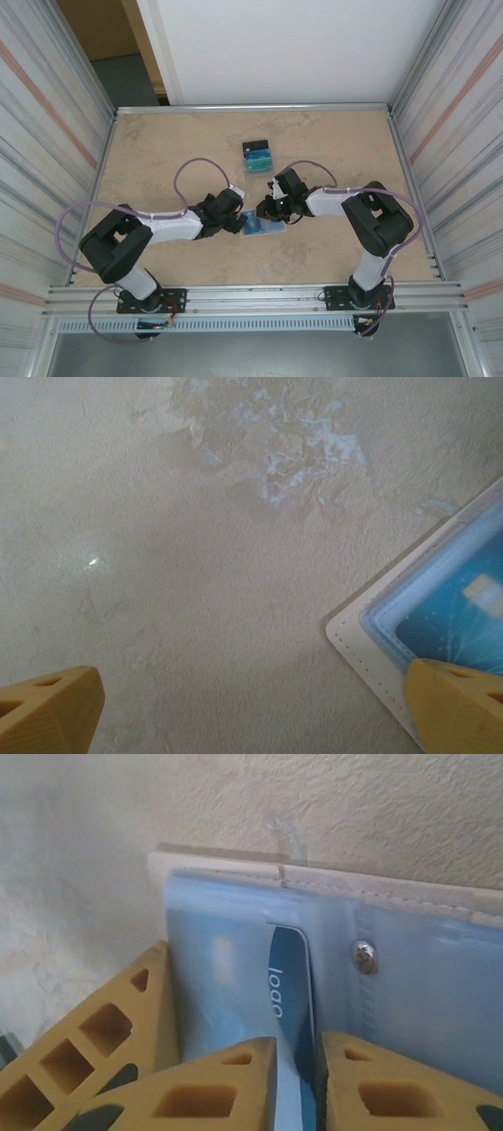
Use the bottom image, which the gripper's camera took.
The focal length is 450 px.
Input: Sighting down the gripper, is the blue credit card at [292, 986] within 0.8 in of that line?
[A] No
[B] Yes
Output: B
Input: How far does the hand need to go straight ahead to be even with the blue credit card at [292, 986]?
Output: 11 mm
